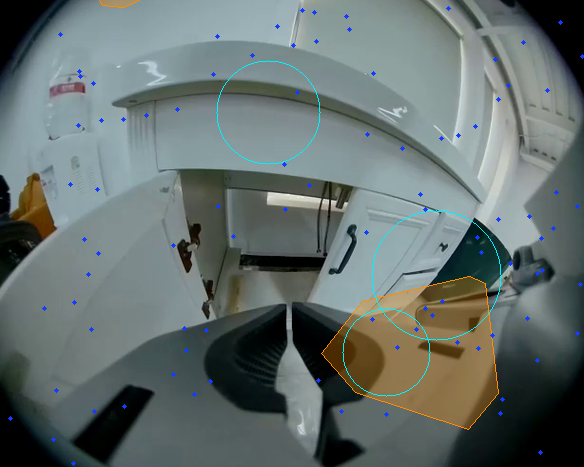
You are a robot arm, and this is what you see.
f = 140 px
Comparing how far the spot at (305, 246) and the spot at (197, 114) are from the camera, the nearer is the spot at (197, 114).
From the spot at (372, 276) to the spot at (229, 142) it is 42.2 centimetres.
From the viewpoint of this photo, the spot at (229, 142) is 14.0 centimetres away.
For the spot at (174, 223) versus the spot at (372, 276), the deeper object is the spot at (372, 276).
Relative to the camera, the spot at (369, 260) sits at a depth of 31.1 centimetres.
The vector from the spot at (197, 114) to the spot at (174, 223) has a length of 14.5 centimetres.
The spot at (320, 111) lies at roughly 13.4 centimetres from the camera.
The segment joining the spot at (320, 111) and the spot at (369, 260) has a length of 30.6 centimetres.
